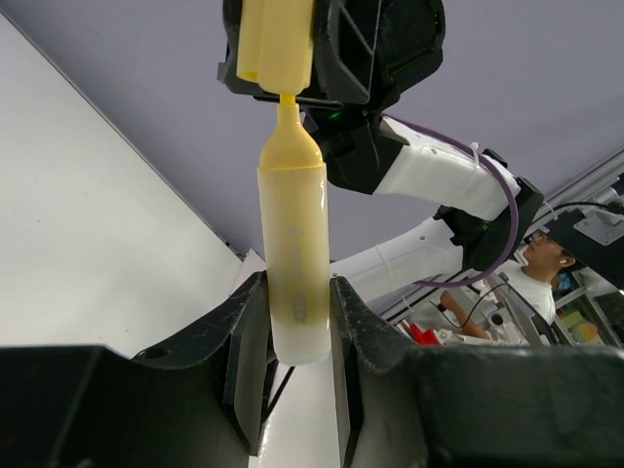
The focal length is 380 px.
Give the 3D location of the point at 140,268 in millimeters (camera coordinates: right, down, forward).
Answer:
(-223, 37, 488)

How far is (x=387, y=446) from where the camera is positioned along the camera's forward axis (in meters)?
0.047

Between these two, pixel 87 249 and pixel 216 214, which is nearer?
pixel 87 249

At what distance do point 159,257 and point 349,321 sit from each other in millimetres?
492

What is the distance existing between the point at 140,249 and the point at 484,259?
0.442m

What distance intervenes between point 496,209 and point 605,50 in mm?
466

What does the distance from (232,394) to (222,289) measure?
562 millimetres

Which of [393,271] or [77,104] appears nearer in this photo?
[393,271]

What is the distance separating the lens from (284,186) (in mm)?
129

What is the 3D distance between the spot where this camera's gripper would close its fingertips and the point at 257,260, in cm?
64.1

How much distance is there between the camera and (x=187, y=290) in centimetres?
54.1

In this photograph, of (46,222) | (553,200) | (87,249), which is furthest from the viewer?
(553,200)

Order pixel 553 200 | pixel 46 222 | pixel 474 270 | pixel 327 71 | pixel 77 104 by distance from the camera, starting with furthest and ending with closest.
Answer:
pixel 553 200, pixel 77 104, pixel 474 270, pixel 46 222, pixel 327 71

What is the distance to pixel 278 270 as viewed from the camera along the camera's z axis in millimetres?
140

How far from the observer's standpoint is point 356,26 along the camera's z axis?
6.56 inches

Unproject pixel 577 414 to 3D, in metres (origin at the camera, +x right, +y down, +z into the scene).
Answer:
(0.022, 0.014, 0.031)

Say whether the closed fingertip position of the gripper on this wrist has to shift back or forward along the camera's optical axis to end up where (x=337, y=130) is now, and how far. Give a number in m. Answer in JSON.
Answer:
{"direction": "forward", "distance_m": 0.148}

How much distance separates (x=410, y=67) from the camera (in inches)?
11.32

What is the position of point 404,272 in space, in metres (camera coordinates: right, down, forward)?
(0.109, 0.040, 0.466)

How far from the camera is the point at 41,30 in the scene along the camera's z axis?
2.138 feet

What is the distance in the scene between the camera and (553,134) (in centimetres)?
69.9

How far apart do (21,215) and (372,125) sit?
362 mm

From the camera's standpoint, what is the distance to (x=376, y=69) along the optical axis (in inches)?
11.16

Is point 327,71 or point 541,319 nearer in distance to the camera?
point 327,71

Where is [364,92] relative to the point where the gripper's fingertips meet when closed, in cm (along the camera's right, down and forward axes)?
(2.9, -8.5, 2.8)

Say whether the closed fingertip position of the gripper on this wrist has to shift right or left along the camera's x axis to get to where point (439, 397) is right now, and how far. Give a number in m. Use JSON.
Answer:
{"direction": "right", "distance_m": 0.016}

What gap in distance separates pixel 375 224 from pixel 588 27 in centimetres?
48.9
